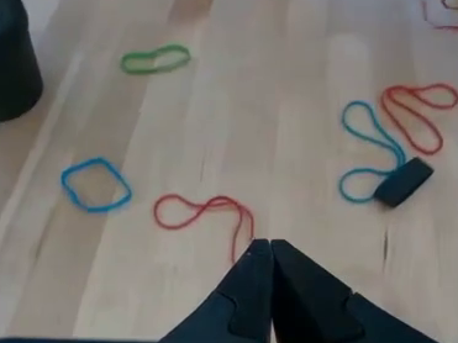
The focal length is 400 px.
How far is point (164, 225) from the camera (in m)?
0.346
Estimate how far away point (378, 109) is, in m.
0.405
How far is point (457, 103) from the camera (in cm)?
40.8
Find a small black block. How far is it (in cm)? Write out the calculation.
Pixel: (409, 177)
Opposite edges: (392, 172), (413, 193)
Size in pixels = √((413 − 392)² + (193 − 172)²) = 30 px
Actual size ≈ 2.5 cm
Distance from the camera = focal length × actual size ÷ size in pixels = 400 × 2.5 ÷ 30 = 33.3 cm
